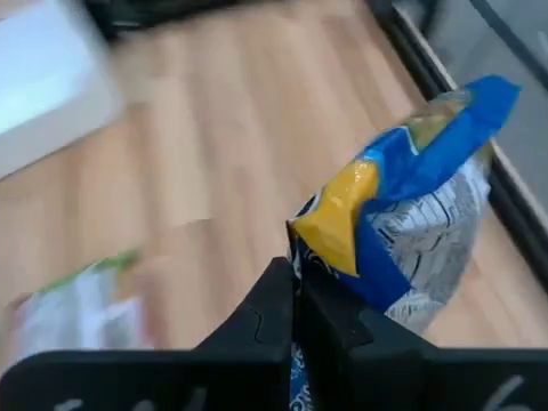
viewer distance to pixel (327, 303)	7.6 centimetres
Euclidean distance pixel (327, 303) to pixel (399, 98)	37.9 centimetres
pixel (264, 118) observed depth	40.7 centimetres
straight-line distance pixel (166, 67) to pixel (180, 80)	3.2 centimetres
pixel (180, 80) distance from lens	44.4 centimetres
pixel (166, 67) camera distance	45.6 centimetres
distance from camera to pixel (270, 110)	41.2 centimetres
